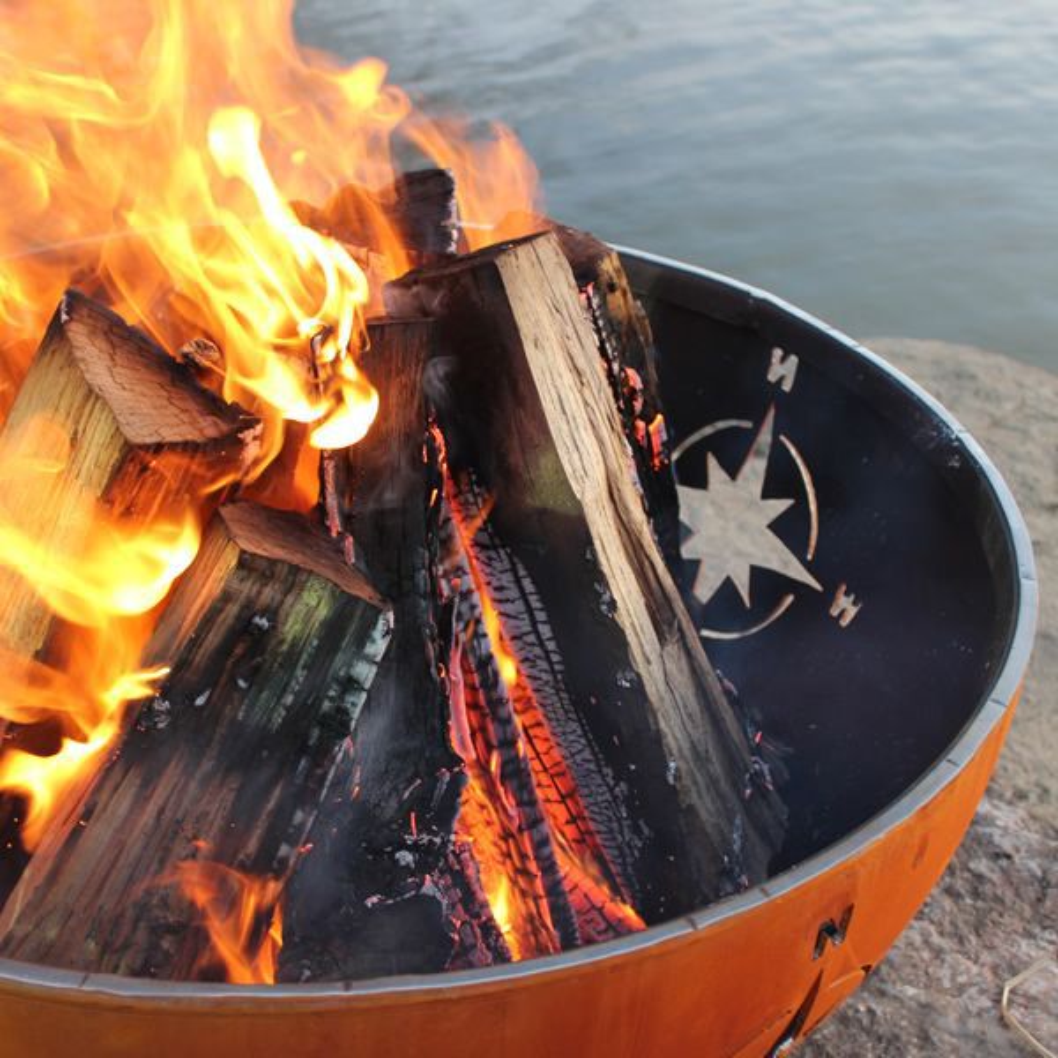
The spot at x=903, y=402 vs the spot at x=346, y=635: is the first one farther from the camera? Yes.
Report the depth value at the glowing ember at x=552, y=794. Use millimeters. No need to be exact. 924 mm, roughly.
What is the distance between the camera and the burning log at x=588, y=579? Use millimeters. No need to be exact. The depth is 912 mm.
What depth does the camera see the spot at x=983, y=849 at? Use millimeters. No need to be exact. 1197 mm from the camera.
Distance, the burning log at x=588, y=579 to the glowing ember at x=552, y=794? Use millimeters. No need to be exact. Best guess: 116 mm.
